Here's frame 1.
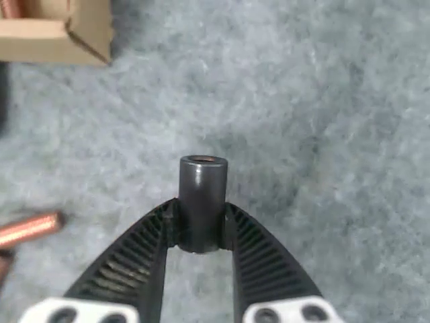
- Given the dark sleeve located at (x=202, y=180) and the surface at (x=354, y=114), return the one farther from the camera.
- the surface at (x=354, y=114)
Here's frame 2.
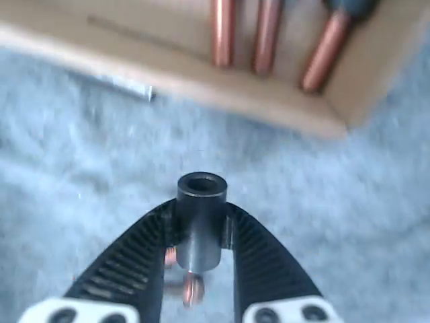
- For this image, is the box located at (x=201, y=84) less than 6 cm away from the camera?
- no
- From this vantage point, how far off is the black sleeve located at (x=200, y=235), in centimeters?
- 11.4 cm
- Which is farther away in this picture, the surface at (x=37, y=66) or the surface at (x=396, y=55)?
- the surface at (x=37, y=66)
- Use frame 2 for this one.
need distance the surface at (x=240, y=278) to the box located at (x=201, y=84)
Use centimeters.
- 6.1 cm
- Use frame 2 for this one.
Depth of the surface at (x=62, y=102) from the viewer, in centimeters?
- 14.2 cm
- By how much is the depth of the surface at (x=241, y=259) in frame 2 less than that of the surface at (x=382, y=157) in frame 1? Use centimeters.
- 4.2 cm
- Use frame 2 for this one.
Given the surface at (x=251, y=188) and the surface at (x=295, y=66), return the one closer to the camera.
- the surface at (x=295, y=66)
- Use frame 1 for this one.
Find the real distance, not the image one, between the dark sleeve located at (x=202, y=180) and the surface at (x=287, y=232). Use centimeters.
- 5.3 cm
